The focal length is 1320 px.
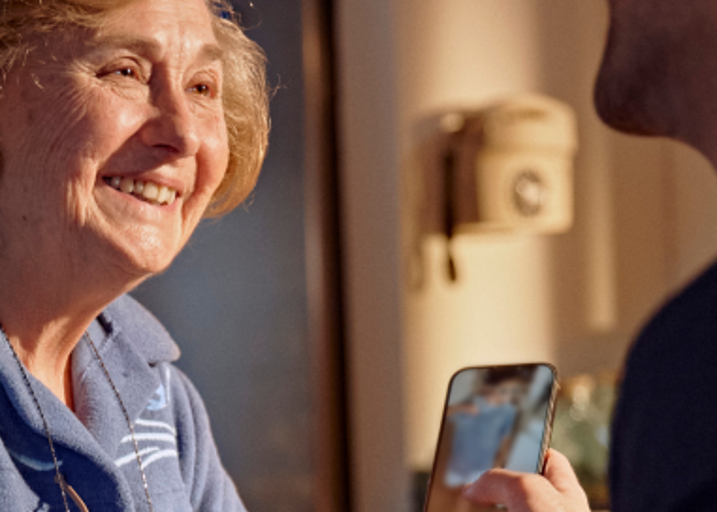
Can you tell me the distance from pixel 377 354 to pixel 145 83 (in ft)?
6.58

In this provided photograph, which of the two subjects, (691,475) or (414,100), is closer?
(691,475)

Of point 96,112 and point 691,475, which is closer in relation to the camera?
point 691,475

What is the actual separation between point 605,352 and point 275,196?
108 centimetres

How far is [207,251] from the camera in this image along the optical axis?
3.39 meters

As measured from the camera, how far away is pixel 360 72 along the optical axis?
126 inches

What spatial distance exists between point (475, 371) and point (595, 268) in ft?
8.13

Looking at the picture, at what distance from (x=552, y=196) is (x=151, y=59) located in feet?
6.91

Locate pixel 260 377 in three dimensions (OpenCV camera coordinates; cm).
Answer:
(-25, 31, 333)

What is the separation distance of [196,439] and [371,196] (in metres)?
1.81

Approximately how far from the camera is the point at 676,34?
72 cm

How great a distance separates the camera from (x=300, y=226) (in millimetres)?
3225

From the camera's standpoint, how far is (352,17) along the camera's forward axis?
3216 millimetres

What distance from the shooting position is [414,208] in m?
3.21

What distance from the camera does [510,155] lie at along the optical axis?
3156 mm

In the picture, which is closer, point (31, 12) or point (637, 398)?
point (637, 398)

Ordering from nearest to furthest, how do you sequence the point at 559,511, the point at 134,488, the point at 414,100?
the point at 559,511
the point at 134,488
the point at 414,100

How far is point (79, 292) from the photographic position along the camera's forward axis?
1255 mm

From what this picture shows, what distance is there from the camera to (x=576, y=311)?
361cm

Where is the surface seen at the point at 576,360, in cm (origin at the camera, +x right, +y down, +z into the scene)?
(59, 28, 362)

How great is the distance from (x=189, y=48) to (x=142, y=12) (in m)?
0.06

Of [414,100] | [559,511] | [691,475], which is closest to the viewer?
[691,475]

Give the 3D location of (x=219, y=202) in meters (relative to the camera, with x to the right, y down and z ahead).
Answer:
(-0.17, -0.07, 1.60)
